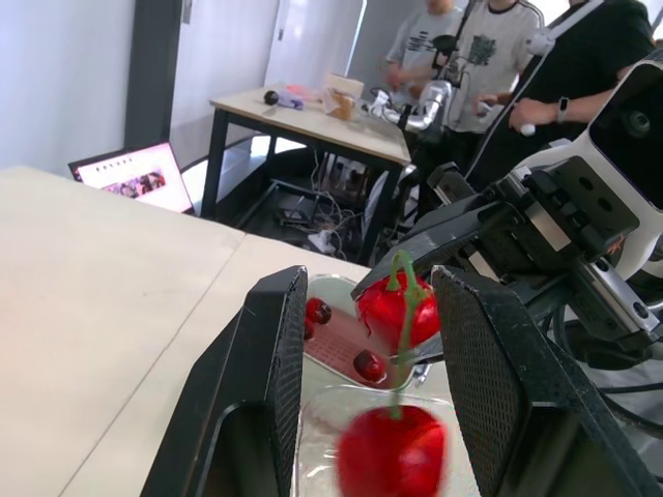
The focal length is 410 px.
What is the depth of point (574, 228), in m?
0.14
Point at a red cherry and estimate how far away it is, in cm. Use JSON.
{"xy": [390, 456], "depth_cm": 9.3}
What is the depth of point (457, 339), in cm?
8.7
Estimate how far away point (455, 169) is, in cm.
19.5
